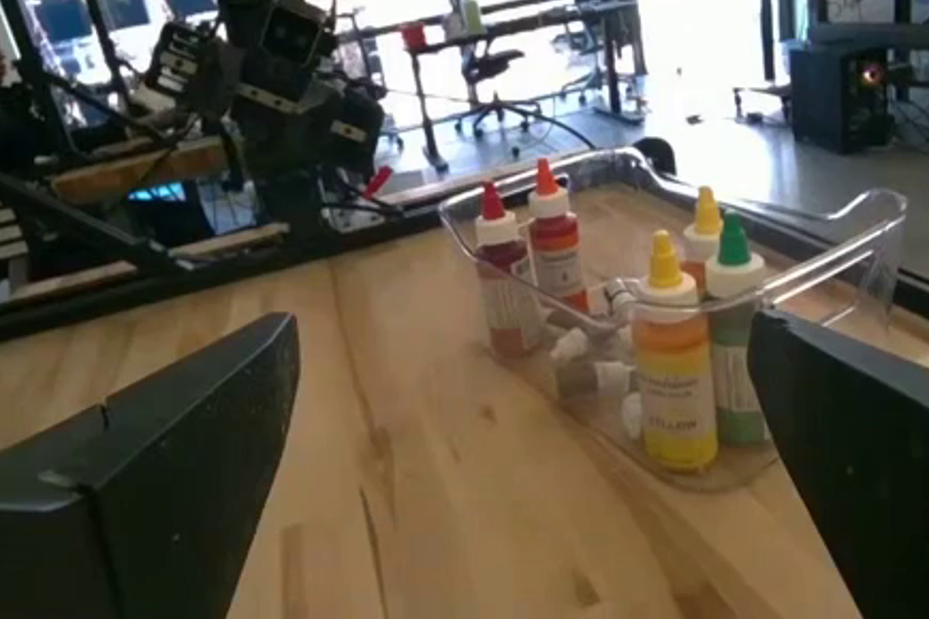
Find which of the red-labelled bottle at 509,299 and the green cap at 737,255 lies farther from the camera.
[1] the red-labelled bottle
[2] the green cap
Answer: 1
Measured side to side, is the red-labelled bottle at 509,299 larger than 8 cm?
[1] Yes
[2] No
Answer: 2
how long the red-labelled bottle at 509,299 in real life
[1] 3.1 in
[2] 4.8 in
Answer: 2
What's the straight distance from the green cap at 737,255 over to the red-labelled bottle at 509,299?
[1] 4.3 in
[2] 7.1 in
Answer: 2
